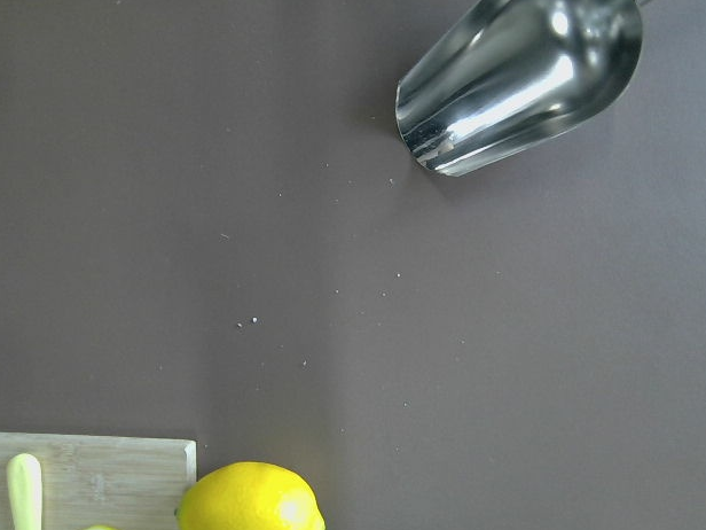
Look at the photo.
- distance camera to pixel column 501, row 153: 0.325 metres
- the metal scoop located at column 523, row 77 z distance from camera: 0.313 metres
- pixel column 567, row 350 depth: 0.347 metres
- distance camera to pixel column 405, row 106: 0.332 metres
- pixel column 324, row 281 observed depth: 0.357 metres
